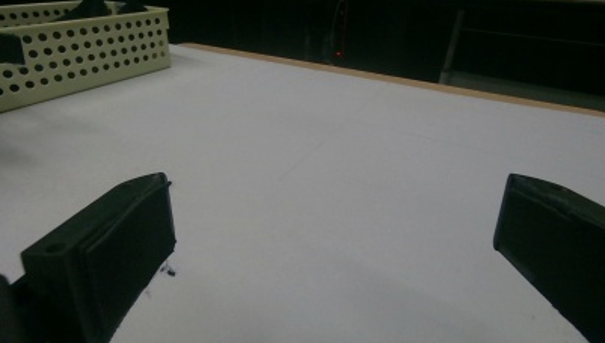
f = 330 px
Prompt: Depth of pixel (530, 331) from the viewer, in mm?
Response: 155 mm

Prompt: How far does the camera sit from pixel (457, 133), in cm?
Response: 33.3 cm

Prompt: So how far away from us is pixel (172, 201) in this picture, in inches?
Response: 9.2 in

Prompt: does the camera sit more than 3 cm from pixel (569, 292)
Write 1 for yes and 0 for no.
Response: 1

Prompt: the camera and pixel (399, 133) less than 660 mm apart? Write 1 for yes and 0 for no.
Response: 1

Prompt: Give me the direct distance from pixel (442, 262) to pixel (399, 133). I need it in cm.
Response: 16.8 cm

